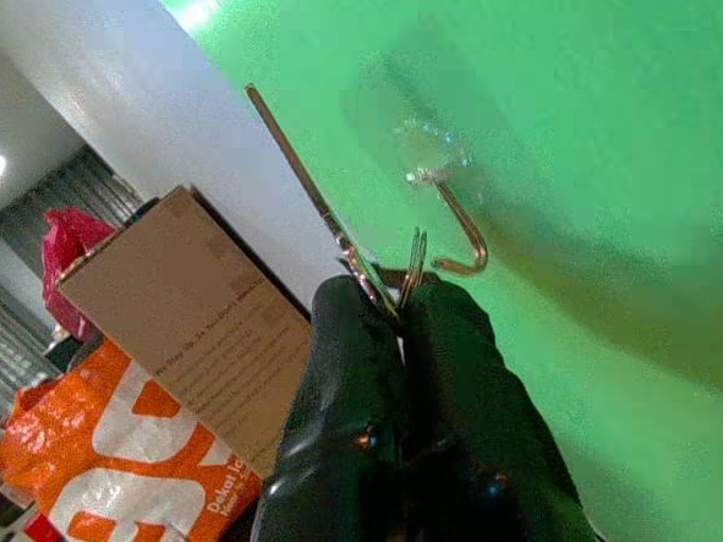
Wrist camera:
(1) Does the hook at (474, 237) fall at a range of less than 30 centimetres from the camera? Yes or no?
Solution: yes
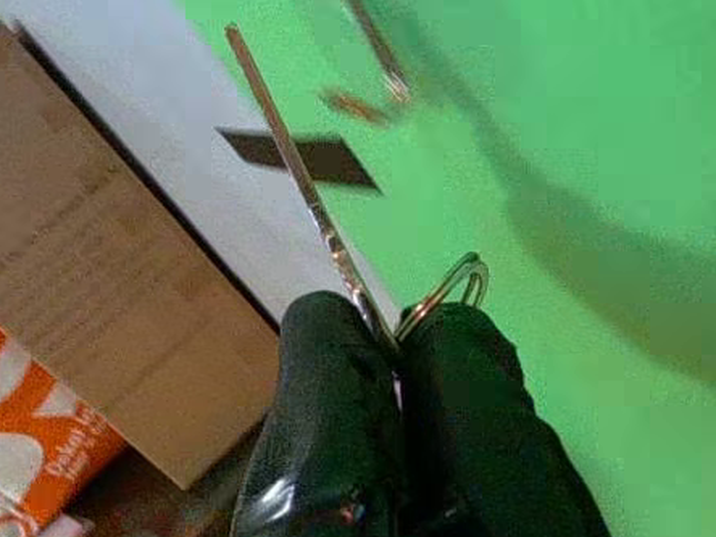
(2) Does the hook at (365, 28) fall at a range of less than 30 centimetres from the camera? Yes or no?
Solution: yes
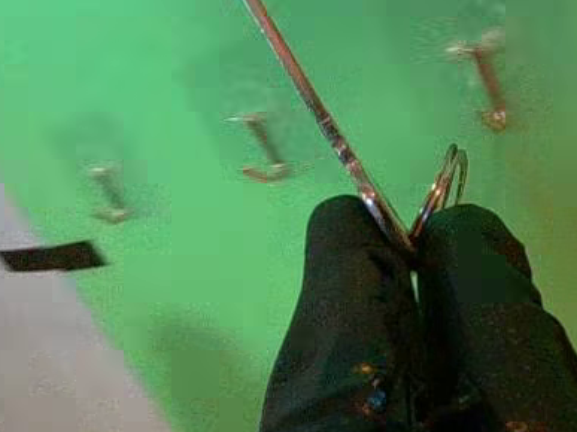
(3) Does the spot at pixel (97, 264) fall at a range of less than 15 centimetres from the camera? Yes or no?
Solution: no
